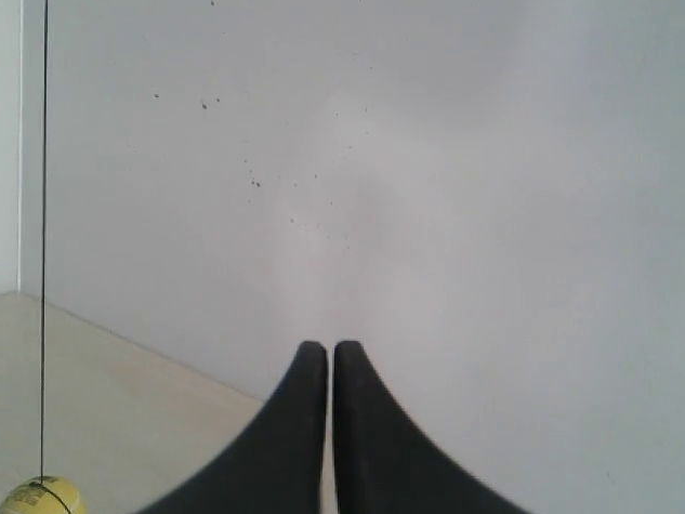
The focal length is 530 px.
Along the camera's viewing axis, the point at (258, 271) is 30.2 in out.
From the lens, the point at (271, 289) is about 29.9 in away.
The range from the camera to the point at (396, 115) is 24.3 in.
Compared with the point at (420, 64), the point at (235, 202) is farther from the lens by 6.6 in.
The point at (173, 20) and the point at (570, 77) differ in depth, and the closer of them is the point at (570, 77).
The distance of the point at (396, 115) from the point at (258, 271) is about 11.9 in.
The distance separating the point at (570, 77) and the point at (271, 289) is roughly 18.1 in.
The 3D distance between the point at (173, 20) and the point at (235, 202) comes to 10.6 in.
